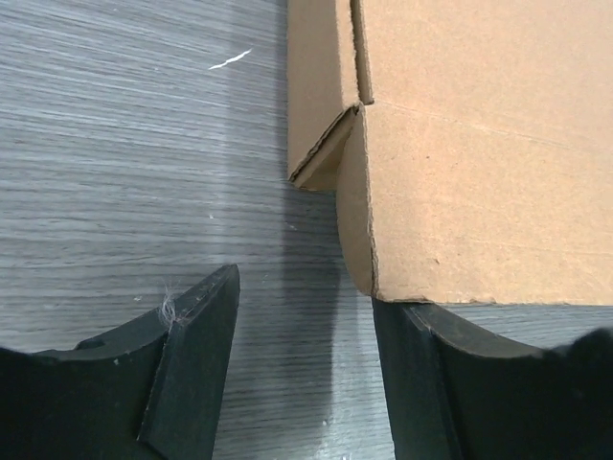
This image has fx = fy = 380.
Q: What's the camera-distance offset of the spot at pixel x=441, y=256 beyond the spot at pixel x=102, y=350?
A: ~1.6 inches
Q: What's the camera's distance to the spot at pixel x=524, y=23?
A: ~6.3 inches
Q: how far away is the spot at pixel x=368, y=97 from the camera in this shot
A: ~4.6 inches
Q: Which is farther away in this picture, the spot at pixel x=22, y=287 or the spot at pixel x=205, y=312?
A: the spot at pixel x=22, y=287
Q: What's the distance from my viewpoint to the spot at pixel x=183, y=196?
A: ~6.1 inches
